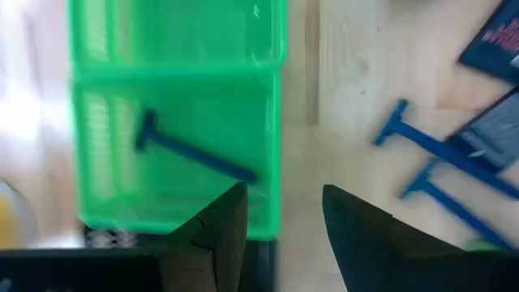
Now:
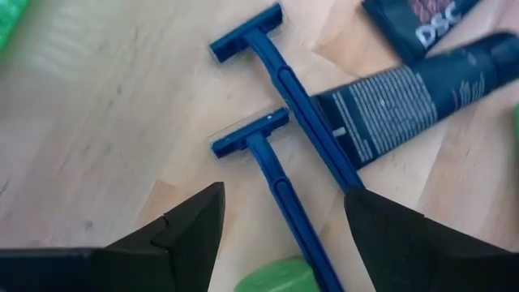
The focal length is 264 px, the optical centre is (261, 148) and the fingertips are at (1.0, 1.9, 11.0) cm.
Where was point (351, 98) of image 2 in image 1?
[478, 131]
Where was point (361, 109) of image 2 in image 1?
[490, 135]
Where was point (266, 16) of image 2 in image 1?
[399, 110]
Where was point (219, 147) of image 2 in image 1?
[401, 194]
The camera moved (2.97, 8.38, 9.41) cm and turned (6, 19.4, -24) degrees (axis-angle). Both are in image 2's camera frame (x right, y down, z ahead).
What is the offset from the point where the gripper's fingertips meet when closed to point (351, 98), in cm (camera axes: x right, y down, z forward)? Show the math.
Match in image 1: (478, 131)
Lens distortion: small
Corrected for the turn = (478, 131) rotated by (-6, -19.4, 24) degrees = (346, 217)
Disparity in y = 217 - 98 = 119 px
Pixels from centre = 217 - 148 = 69 px
Depth = (focal length * move down - pixels from centre * move ahead) / disparity = (264 * 8.38 - 69 * 9.41) / 119 = (2212.32 - 649.29) / 119 = 1563.03 / 119 = 13.1 cm
Right of the camera = (x - centre x) * depth / focal length = (351 - 261) * 13.1 / 264 = 4.5 cm
Down from the camera = (y - centre y) * depth / focal length = (98 - 148) * 13.1 / 264 = -2.5 cm
From the fingertips = (right, down, depth) - fingertips = (4.5, -2.5, 13.1) - (1.0, 1.9, 11.0) = (3.5, -4.4, 2.1) cm
Would the fingertips close on that exact spot? no
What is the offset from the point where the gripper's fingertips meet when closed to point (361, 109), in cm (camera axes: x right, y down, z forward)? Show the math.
Match in image 1: (490, 135)
Lens distortion: small
Corrected for the turn = (490, 135) rotated by (-6, -19.4, 24) degrees = (353, 224)
Disparity in y = 224 - 109 = 115 px
Pixels from centre = 224 - 148 = 76 px
Depth = (focal length * move down - pixels from centre * move ahead) / disparity = (264 * 8.38 - 76 * 9.41) / 115 = (2212.32 - 715.16) / 115 = 1497.16 / 115 = 13.0 cm
Right of the camera = (x - centre x) * depth / focal length = (361 - 261) * 13.0 / 264 = 4.9 cm
Down from the camera = (y - centre y) * depth / focal length = (109 - 148) * 13.0 / 264 = -1.9 cm
From the fingertips = (right, down, depth) - fingertips = (4.9, -1.9, 13.0) - (1.0, 1.9, 11.0) = (3.9, -3.8, 2.0) cm
Would the fingertips close on that exact spot? no
